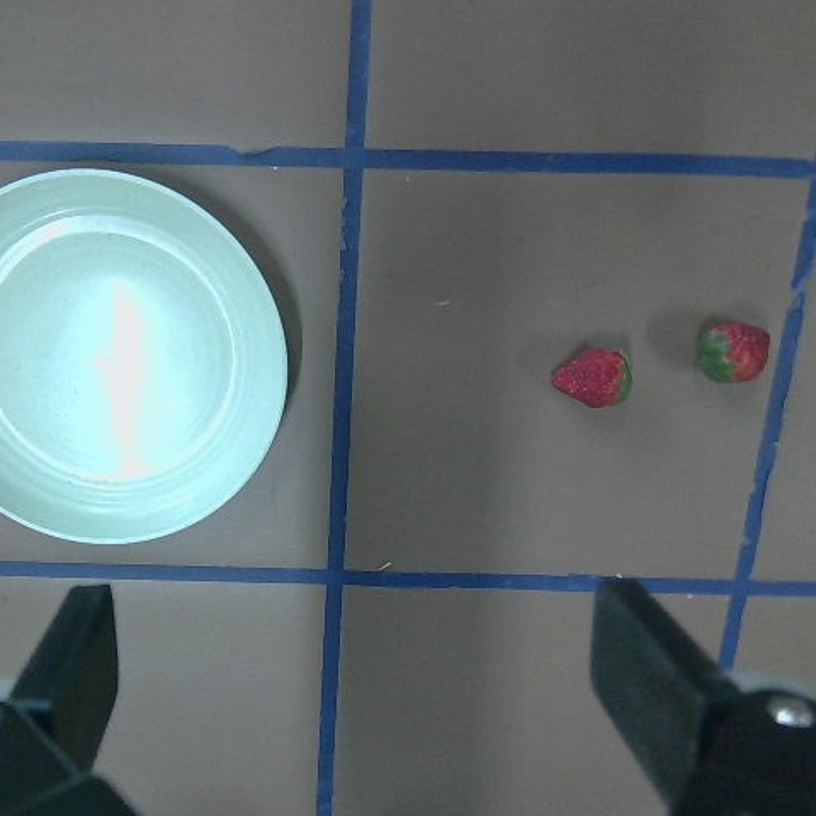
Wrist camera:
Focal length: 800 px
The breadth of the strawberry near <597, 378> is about 0.039 meters.
